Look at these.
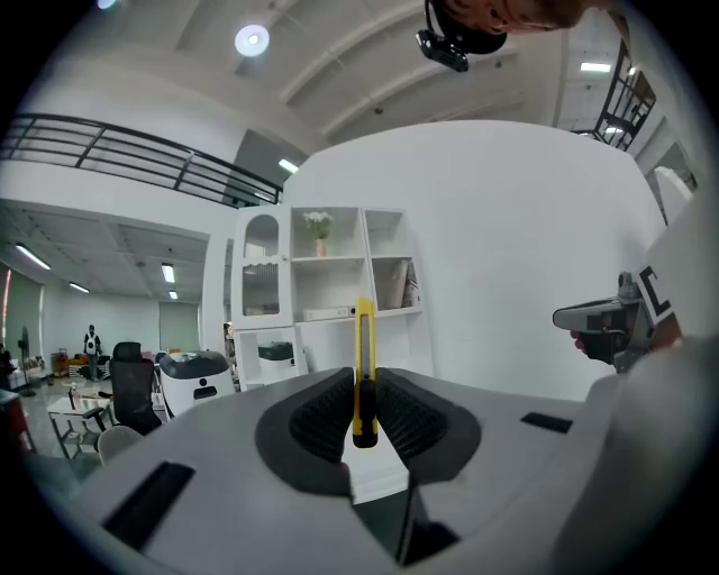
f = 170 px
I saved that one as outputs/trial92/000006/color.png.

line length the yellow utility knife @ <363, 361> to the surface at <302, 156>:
4.58m
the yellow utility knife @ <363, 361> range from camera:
0.11m
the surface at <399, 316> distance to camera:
1.22m
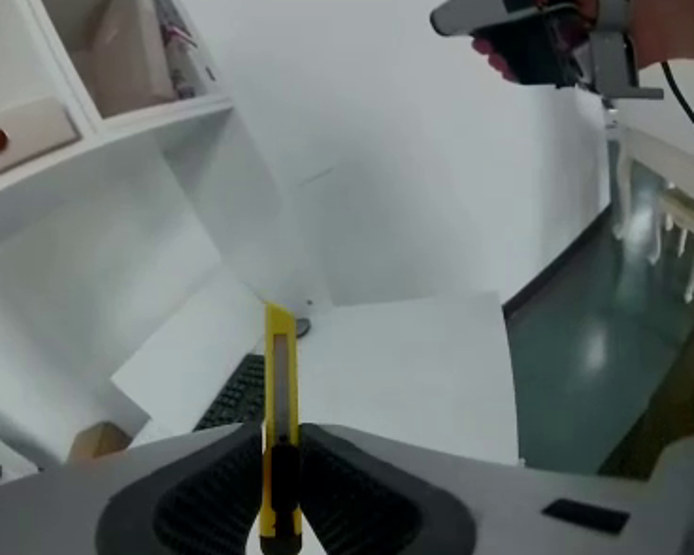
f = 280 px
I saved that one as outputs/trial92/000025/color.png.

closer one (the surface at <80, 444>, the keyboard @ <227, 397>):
the keyboard @ <227, 397>
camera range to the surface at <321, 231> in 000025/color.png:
0.86m
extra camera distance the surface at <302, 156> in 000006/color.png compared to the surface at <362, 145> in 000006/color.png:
1.60m
